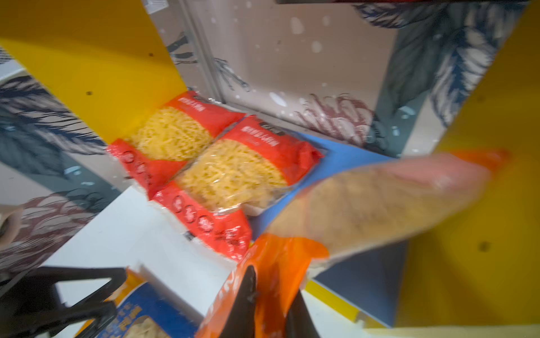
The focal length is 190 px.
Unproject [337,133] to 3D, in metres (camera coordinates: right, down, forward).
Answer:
(0.198, -0.089, 0.547)

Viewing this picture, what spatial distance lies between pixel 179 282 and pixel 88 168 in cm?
40.4

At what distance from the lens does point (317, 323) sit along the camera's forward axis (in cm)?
30.4

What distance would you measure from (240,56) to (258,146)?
0.420m

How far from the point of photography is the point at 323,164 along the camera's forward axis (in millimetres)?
303

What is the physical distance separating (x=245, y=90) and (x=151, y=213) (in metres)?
0.459

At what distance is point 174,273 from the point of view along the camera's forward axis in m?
0.387

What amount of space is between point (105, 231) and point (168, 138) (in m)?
0.330

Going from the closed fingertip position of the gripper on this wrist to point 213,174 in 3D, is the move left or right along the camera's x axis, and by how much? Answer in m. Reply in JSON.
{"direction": "left", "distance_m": 0.081}

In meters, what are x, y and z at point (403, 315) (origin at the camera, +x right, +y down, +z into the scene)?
(0.123, 0.126, 0.173)

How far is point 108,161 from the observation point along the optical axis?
1.799 ft

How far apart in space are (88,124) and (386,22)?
54.0 centimetres

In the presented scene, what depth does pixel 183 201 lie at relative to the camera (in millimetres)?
255

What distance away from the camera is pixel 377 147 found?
0.495 m

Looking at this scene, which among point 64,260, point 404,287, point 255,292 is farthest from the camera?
point 64,260

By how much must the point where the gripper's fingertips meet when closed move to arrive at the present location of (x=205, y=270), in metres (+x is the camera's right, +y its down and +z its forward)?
(-0.126, 0.143, 0.284)

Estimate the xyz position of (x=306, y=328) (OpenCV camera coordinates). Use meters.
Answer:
(0.012, 0.047, 0.060)

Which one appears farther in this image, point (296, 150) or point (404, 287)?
point (296, 150)

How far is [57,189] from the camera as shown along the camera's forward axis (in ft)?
1.577

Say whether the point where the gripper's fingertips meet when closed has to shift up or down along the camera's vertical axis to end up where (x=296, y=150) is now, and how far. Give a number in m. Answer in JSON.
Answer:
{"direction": "up", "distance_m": 0.072}

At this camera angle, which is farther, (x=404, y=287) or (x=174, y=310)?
(x=174, y=310)

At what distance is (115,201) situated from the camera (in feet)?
1.738

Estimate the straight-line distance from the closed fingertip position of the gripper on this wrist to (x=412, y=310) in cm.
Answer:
15.2

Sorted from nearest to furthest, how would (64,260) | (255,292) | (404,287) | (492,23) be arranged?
1. (255,292)
2. (404,287)
3. (492,23)
4. (64,260)

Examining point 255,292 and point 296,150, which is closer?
point 255,292

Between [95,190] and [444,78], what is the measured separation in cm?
86.3

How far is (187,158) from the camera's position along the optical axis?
329 mm
